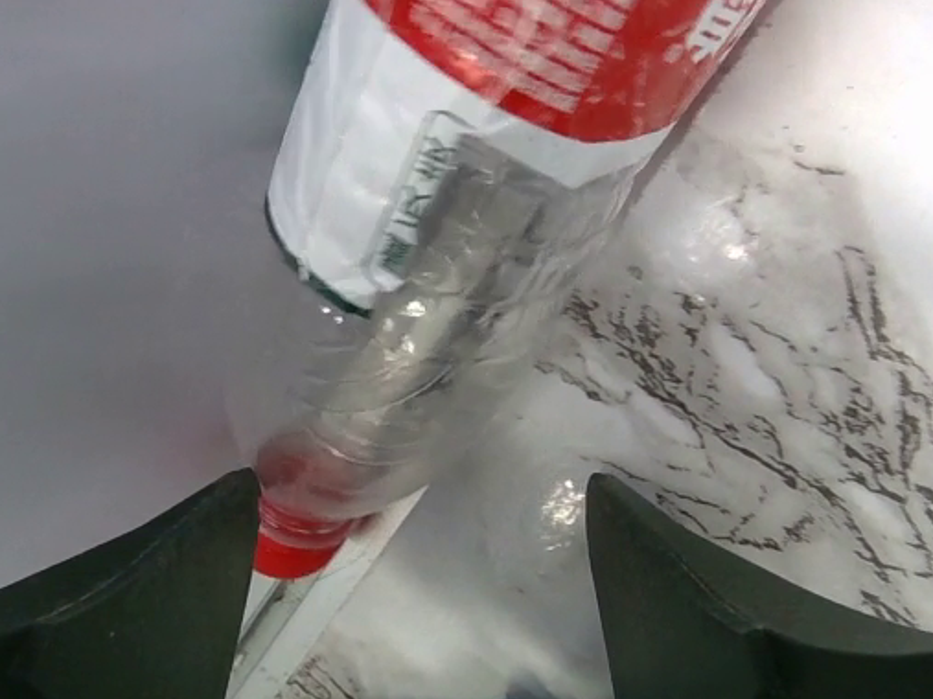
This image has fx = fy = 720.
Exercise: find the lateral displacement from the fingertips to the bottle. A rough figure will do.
right: 12 mm
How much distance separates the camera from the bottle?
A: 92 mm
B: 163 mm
A
